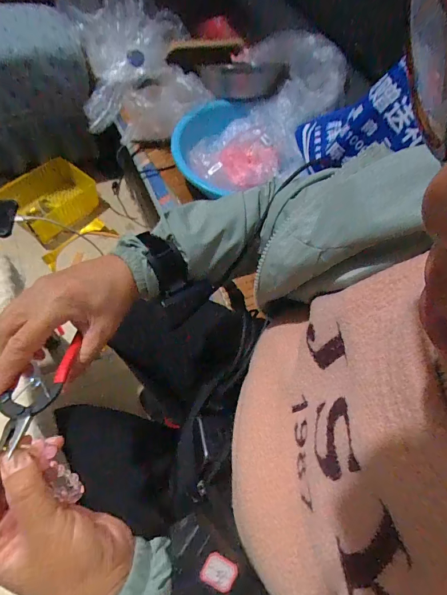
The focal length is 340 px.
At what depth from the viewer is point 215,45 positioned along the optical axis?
1018 millimetres

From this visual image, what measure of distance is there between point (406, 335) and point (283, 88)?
36.91 inches

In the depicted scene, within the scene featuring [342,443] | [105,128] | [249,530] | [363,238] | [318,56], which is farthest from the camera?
[105,128]

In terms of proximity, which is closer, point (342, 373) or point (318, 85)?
point (342, 373)

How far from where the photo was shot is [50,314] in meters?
0.27

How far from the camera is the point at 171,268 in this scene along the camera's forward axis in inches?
14.32

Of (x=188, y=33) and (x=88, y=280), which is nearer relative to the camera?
(x=88, y=280)

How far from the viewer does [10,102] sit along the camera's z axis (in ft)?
3.12

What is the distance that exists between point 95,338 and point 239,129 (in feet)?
2.57

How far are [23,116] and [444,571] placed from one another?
49.94 inches

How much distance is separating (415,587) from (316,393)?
0.11 metres

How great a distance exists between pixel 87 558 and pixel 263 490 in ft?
0.42

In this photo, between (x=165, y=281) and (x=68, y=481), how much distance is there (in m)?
0.20

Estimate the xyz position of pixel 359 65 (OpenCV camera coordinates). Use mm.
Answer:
(327, -555, 809)

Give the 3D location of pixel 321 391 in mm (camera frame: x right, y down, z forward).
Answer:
(70, 67, 241)

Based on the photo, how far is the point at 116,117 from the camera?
1007 millimetres

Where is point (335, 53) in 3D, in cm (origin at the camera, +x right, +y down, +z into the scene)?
(26.5, -57.9, 80.0)

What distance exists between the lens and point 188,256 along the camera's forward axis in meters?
0.37

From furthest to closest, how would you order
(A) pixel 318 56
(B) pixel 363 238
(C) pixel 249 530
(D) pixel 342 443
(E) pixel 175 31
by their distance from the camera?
(E) pixel 175 31, (A) pixel 318 56, (C) pixel 249 530, (B) pixel 363 238, (D) pixel 342 443

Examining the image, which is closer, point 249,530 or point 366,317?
point 366,317

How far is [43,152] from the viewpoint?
1.11m

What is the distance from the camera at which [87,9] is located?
0.96 meters

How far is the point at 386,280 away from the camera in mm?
211
